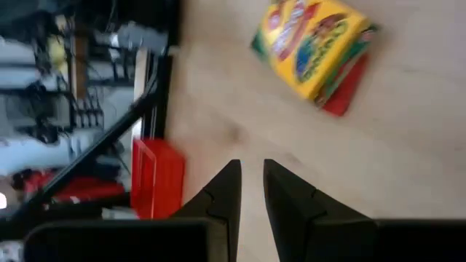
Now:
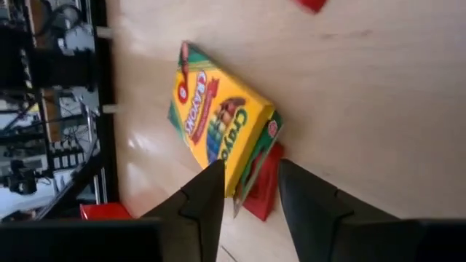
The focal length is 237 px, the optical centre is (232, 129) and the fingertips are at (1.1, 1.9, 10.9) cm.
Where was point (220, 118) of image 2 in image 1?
[317, 34]
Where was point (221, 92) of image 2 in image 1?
[322, 12]
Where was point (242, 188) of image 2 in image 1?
[328, 88]
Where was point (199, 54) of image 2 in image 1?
out of view
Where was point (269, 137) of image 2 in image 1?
[364, 42]
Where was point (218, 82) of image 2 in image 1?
[320, 4]
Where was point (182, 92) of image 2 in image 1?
[275, 18]
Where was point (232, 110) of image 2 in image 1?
[332, 24]
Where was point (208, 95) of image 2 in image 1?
[306, 17]
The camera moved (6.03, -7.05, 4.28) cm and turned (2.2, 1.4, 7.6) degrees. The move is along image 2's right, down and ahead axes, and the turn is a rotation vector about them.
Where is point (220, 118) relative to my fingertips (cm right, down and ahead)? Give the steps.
Match in image 1: (317, 34)
Lens distortion: small
With the camera's turn undone = (317, 34) rotated by (-2.2, -1.4, -7.6) degrees = (297, 35)
Parallax in y = 35 - 118 = -83 px
Pixels from centre = 35 - 129 = -94 px
Depth = (focal length · move down - pixels from centre · move ahead) / parallax = (237 · (-7.05) - (-94) · 4.28) / (-83) = (-1670.85 - (-402.32)) / (-83) = -1268.53 / (-83) = 15.3 cm
Right of the camera = (x - centre x) · depth / focal length = (220 - 232) · 15.3 / 237 = -0.8 cm
Down from the camera = (y - centre y) · depth / focal length = (118 - 129) · 15.3 / 237 = -0.7 cm
From the fingertips = (right, down, depth) - fingertips = (-0.8, -0.7, 15.3) - (1.1, 1.9, 10.9) = (-1.9, -2.6, 4.4) cm
Between the fingers? no
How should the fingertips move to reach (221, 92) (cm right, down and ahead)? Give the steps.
Match in image 1: (322, 12)
Lens distortion: small
With the camera's turn undone = (322, 12) rotated by (-2.2, -1.4, -7.6) degrees = (299, 14)
Parallax in x = 299 - 221 = 78 px
Pixels from centre = 299 - 232 = 67 px
Depth = (focal length · move right - pixels from centre · move ahead) / parallax = (237 · 6.03 - 67 · 4.28) / 78 = (1429.11 - 286.76) / 78 = 1142.35 / 78 = 14.6 cm
Right of the camera = (x - centre x) · depth / focal length = (221 - 232) · 14.6 / 237 = -0.7 cm
Down from the camera = (y - centre y) · depth / focal length = (92 - 129) · 14.6 / 237 = -2.3 cm
From the fingertips = (right, down, depth) - fingertips = (-0.7, -2.3, 14.6) - (1.1, 1.9, 10.9) = (-1.8, -4.2, 3.7) cm
Between the fingers? no
